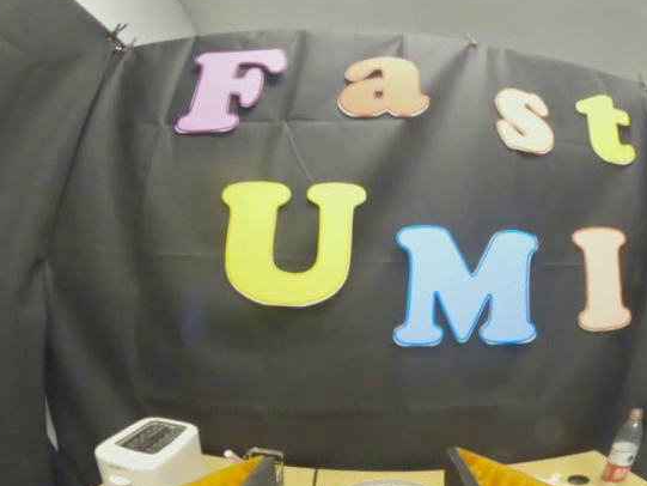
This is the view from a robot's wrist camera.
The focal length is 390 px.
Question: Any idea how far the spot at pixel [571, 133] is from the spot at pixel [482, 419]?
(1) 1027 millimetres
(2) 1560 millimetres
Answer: 1

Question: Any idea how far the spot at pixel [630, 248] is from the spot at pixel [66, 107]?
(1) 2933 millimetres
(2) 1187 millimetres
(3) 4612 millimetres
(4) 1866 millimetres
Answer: 4

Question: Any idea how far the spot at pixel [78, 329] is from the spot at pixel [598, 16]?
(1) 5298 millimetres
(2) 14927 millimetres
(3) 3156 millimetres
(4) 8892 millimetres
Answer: 3

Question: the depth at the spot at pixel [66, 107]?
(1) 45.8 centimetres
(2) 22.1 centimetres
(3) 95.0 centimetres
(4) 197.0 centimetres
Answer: 3

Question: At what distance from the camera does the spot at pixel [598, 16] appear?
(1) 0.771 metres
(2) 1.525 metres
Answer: 2

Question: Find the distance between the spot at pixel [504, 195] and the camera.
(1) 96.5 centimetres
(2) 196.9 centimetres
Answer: 1

